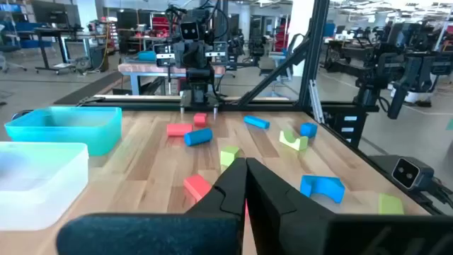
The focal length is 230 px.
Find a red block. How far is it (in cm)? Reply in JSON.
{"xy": [177, 129], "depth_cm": 55.6}
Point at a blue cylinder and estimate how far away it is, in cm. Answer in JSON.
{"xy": [195, 137], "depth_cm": 51.7}
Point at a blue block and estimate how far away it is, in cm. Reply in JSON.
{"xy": [324, 185], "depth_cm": 37.5}
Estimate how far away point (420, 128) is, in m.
2.770
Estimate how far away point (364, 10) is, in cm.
366.4
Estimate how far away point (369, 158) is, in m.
0.492
